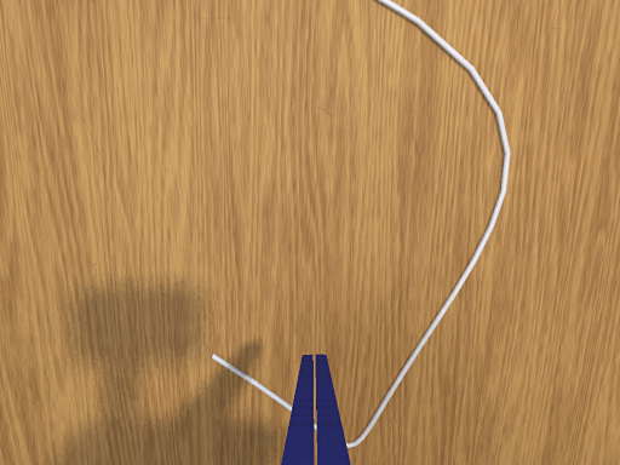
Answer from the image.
- Please estimate how far the spot at pixel (52,151) lies from the spot at pixel (481,454). I need it in mm. Format: JSON
- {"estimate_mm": 322}
- Between the spot at pixel (90,246) and the spot at pixel (481,454), which is further from where the shot was taken? Format: JSON
- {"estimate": "spot at pixel (481,454)"}
- Depth reading at the spot at pixel (179,91), in mm? Format: JSON
- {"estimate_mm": 243}
- how far is the spot at pixel (179,91) from the spot at pixel (223,154) in real life
I need it in mm. Format: JSON
- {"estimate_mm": 39}
